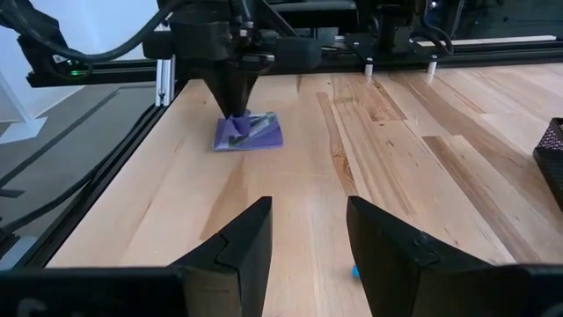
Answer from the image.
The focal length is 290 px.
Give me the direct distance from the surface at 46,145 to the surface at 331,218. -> About 249.9 centimeters.
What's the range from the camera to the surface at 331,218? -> Looks like 21.9 centimeters.
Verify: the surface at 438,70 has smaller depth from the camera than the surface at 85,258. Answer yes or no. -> No.
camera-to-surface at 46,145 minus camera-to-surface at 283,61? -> 173.7 centimeters behind.
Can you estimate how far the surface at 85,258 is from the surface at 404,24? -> I'd say 50.6 centimeters.
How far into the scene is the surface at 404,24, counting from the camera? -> Roughly 45.3 centimeters.
